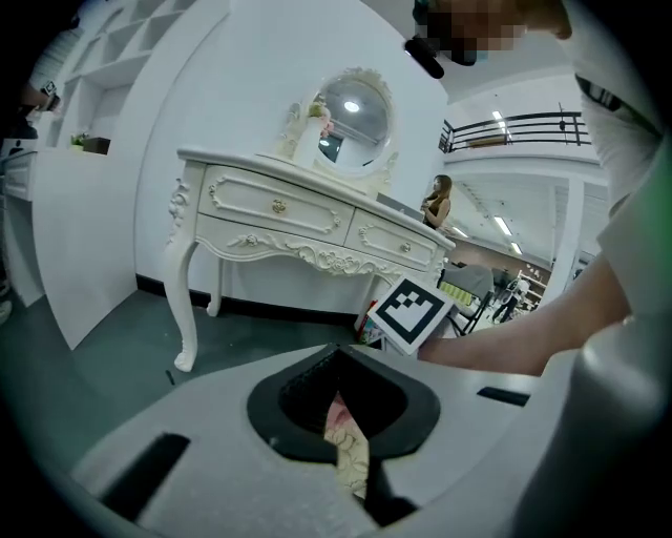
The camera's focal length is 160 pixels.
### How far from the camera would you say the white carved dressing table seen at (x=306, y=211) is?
Approximately 15.2 in.

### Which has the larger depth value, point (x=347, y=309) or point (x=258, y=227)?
Point (x=347, y=309).

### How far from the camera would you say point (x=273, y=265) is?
Approximately 33.0 in.

